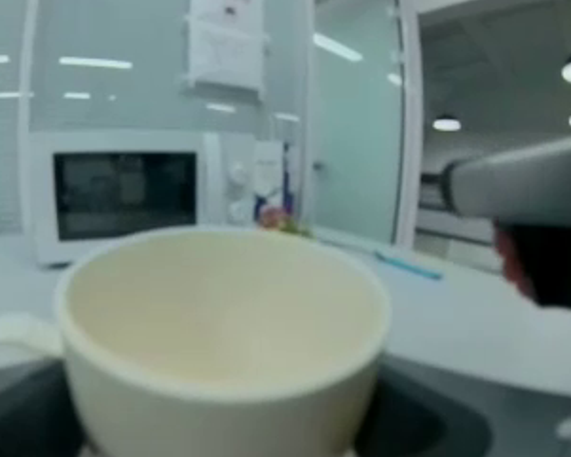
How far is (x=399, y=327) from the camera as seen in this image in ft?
1.179

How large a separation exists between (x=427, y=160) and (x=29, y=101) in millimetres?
5958

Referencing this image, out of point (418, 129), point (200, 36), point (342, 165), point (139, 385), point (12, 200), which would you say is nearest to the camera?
point (139, 385)

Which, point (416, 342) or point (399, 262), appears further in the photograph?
point (399, 262)

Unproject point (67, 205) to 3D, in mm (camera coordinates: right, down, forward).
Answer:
(-371, -38, 397)

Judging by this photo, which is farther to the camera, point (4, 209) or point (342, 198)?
point (342, 198)

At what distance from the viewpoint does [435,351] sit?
30.6 cm

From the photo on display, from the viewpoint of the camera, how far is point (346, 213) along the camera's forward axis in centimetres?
210.6

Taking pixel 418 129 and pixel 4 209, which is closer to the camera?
pixel 4 209

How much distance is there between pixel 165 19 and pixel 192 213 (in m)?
0.749

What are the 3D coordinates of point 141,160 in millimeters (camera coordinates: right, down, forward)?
(-253, -124, 456)

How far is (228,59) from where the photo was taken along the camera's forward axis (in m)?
0.939

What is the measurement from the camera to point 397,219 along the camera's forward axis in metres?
1.886

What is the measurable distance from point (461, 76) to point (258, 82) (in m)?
5.282

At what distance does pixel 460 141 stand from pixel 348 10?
14.428ft

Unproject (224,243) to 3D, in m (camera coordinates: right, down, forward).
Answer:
(-0.028, 0.007, 0.131)

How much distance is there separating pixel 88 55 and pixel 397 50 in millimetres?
1804

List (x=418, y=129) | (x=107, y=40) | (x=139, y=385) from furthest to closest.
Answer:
(x=418, y=129) > (x=107, y=40) > (x=139, y=385)

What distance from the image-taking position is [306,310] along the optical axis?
0.131 m

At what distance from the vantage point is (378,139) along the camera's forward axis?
6.155 ft

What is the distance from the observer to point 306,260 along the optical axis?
0.431ft

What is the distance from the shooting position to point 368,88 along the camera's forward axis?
1.829 m

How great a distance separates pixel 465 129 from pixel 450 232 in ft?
13.064
